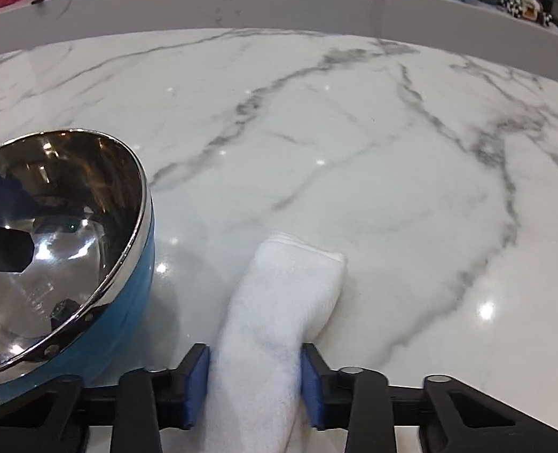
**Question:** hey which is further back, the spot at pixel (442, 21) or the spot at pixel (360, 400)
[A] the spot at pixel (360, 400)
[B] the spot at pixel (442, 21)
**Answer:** [B]

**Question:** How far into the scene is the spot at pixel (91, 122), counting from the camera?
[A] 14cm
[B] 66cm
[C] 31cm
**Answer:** [C]

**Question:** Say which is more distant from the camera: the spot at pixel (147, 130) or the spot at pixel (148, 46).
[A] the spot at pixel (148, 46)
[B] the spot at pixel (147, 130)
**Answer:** [A]

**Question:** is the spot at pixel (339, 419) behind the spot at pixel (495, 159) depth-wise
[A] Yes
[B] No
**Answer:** [B]

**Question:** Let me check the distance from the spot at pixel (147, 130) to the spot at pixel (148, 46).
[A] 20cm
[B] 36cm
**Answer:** [A]

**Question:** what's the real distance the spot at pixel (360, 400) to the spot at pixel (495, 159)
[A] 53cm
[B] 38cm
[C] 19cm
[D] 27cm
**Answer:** [D]

